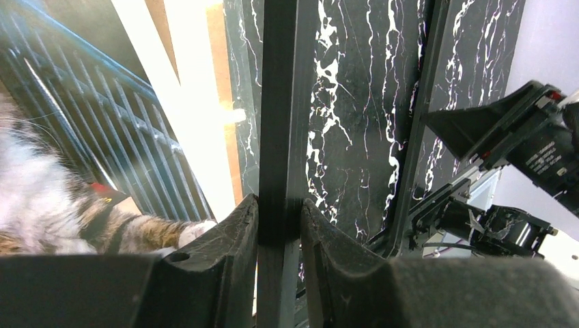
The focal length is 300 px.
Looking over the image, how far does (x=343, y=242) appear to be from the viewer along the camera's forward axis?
0.286 feet

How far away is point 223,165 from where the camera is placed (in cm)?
23.2

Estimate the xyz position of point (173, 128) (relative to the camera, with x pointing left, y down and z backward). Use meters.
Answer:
(0.075, -0.026, -0.198)

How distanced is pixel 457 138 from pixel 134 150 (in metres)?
0.330

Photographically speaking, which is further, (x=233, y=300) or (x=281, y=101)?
(x=281, y=101)

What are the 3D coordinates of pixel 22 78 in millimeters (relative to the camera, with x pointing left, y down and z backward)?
(130, -44, -145)

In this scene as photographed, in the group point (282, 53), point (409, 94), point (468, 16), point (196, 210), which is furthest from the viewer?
point (468, 16)

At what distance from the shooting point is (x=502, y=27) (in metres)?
0.485

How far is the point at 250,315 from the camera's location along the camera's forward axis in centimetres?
11.0

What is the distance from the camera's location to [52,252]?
175mm

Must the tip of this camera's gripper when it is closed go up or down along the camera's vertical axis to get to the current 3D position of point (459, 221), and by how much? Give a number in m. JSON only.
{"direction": "down", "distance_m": 0.076}

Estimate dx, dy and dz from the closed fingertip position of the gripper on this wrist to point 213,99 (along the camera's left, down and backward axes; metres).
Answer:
(0.048, -0.066, -0.061)

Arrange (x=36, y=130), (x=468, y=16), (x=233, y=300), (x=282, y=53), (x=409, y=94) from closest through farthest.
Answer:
1. (x=233, y=300)
2. (x=282, y=53)
3. (x=36, y=130)
4. (x=409, y=94)
5. (x=468, y=16)

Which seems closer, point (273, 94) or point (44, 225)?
point (273, 94)

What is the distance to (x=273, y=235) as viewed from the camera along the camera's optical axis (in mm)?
127

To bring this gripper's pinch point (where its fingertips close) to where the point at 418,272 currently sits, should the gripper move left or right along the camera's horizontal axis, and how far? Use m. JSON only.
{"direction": "right", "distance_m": 0.017}

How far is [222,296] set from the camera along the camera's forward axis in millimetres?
60

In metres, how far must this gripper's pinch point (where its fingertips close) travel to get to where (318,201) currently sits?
0.177

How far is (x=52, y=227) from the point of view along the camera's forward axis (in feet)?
0.561

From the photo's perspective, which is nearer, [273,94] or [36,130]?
[273,94]

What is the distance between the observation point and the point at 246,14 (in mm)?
209

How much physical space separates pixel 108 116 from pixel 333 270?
0.168m

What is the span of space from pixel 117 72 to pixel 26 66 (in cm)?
4.0

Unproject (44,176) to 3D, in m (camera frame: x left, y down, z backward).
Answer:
(0.133, 0.005, -0.162)

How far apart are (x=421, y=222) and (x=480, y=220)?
0.097 meters

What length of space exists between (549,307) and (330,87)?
0.268 meters

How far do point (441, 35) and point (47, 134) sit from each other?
412 mm
